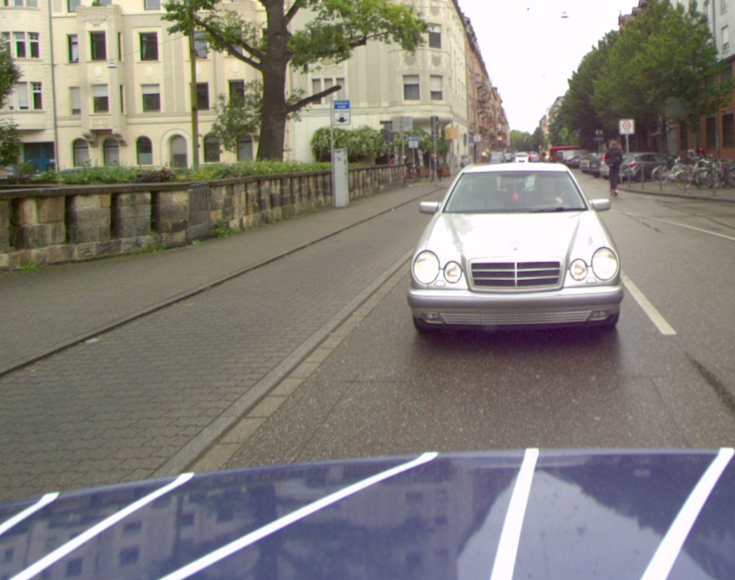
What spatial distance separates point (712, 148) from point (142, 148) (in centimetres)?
4138

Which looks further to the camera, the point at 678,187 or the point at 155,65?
the point at 155,65

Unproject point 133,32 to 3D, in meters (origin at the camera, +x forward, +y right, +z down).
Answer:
(43.67, -15.75, -18.17)

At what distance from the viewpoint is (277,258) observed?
10327mm

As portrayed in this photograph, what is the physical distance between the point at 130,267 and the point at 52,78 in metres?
42.5

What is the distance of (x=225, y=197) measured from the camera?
1229cm

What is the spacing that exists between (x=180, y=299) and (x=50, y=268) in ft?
8.90

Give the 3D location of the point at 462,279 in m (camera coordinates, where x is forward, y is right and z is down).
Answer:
(4.39, 0.74, -0.06)

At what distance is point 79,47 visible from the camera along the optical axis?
4398 centimetres

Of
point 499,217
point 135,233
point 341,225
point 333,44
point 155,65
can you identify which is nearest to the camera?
point 499,217

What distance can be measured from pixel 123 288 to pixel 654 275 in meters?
6.82

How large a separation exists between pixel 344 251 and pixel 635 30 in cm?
3554

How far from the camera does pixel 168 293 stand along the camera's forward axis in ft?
27.0

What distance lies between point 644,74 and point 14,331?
3268 cm

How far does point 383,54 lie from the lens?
3931 cm

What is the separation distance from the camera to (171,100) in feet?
144

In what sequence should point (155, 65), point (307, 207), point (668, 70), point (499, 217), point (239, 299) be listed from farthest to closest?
point (155, 65), point (668, 70), point (307, 207), point (239, 299), point (499, 217)

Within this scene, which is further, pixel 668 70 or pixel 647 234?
pixel 668 70

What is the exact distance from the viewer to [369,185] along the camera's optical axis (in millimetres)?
22171

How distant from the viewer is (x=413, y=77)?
38.7 meters

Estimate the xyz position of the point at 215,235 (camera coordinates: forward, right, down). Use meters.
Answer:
(12.02, -2.62, -1.10)

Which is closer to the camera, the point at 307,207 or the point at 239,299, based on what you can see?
the point at 239,299

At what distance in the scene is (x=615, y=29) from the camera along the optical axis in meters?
50.7
